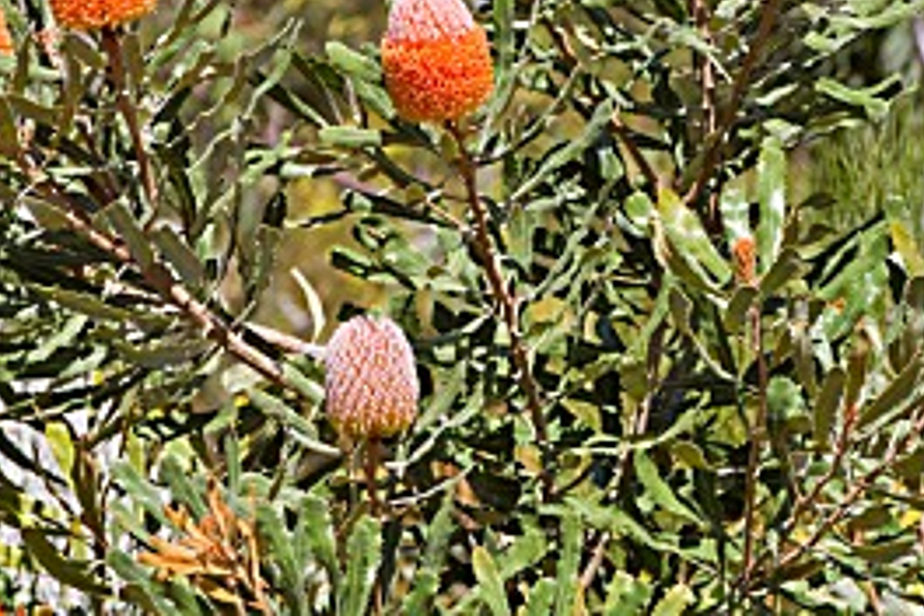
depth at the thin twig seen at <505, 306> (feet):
7.9
